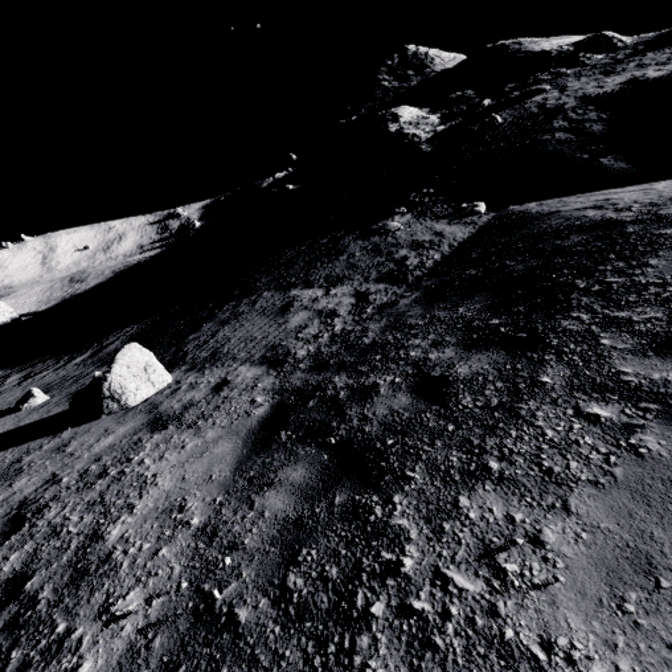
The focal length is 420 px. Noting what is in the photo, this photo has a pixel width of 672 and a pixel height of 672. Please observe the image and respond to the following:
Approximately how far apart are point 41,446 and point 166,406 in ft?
7.76

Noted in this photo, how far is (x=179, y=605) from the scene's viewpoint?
9.38 feet

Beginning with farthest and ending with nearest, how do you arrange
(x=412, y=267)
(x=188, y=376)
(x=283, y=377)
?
(x=412, y=267)
(x=188, y=376)
(x=283, y=377)

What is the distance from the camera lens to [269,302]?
39.3ft

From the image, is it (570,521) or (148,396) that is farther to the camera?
(148,396)

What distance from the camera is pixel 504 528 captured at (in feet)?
8.05

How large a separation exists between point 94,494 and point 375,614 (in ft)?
12.7

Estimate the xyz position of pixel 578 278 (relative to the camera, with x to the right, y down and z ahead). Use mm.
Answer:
(3006, -721, 5428)

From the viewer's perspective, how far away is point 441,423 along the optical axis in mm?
3632

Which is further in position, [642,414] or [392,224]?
[392,224]

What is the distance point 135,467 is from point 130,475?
165mm

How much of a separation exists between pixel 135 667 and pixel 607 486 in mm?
2957

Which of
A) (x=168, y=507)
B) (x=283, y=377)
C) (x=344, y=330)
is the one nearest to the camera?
(x=168, y=507)

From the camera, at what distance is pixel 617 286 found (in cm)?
478

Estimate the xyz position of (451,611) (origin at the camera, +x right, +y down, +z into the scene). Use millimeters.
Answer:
(554, 1337, 2122)

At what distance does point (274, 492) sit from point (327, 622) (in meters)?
1.46

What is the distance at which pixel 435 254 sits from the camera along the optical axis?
11.0 meters

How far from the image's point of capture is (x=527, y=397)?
3.49 m

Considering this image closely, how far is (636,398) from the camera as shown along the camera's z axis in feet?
10.1

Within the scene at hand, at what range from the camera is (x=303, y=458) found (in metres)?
4.02

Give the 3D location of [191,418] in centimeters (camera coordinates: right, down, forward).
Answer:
(-212, 120, 607)

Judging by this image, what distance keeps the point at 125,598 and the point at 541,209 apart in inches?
439

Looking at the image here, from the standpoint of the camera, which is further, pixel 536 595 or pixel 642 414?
pixel 642 414
